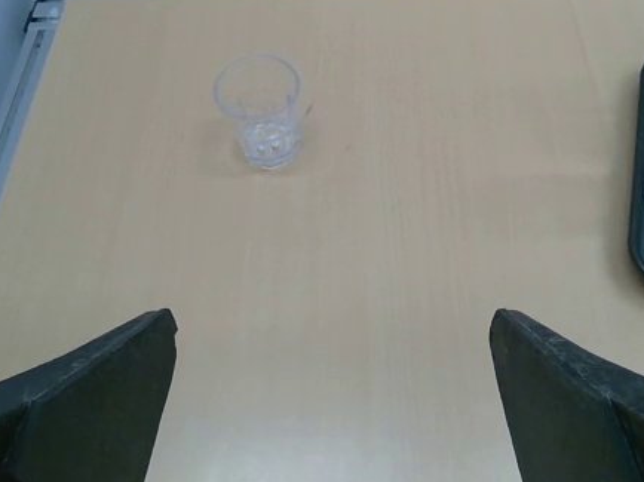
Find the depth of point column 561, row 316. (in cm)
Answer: 40.0
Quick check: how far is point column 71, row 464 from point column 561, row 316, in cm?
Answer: 36.9
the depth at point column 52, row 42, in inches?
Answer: 23.5
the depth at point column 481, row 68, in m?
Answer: 0.518
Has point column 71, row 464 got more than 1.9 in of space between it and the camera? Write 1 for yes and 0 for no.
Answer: 1
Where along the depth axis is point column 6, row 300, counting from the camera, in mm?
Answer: 443
